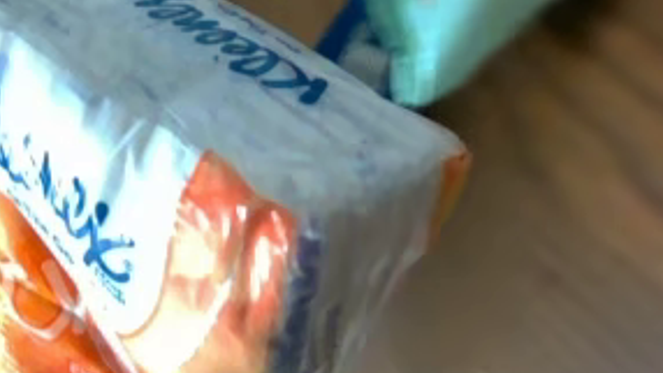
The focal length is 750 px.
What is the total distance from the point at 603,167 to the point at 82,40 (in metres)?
0.156

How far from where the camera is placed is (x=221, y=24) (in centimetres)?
9.2

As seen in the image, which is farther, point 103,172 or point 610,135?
point 610,135

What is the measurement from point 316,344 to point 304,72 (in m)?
0.032

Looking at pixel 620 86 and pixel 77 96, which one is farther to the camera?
pixel 620 86

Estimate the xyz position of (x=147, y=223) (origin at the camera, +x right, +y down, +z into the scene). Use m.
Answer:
(-0.017, 0.003, 0.069)

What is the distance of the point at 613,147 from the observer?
0.203 meters

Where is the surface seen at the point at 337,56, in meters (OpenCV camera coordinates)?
(0.001, -0.044, 0.260)

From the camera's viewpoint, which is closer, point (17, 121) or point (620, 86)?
point (17, 121)

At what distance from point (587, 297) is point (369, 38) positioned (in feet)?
0.348

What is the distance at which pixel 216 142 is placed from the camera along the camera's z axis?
0.224 feet

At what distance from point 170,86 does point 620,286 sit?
146 millimetres

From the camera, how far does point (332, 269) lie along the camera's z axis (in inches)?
2.60

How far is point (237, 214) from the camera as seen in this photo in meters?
0.063

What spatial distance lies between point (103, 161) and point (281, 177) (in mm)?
19

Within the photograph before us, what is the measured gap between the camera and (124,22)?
87 millimetres

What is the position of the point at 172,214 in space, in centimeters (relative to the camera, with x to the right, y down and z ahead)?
(-1.5, 0.3, 6.7)

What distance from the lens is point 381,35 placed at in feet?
0.776

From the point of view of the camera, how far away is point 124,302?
0.237 ft

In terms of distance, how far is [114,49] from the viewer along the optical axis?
80 millimetres
